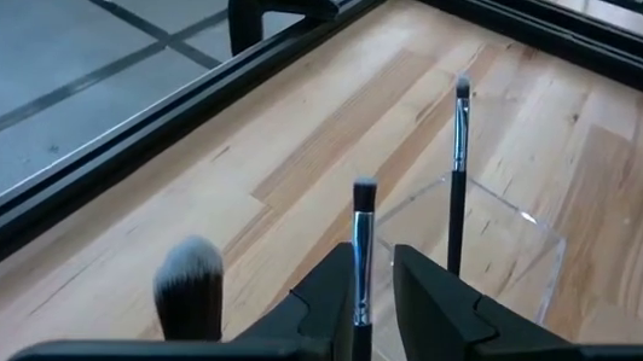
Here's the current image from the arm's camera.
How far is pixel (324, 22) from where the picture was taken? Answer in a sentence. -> Its depth is about 14.3 inches.
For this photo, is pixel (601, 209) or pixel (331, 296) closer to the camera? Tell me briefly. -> Pixel (331, 296), it seems.
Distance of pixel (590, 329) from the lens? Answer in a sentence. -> I'd say 8.1 inches.
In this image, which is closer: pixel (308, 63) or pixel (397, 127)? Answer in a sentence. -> Pixel (397, 127) is closest.
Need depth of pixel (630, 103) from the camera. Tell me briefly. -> Somewhere near 13.7 inches.
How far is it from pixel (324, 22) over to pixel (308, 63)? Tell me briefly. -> About 1.8 inches apart.
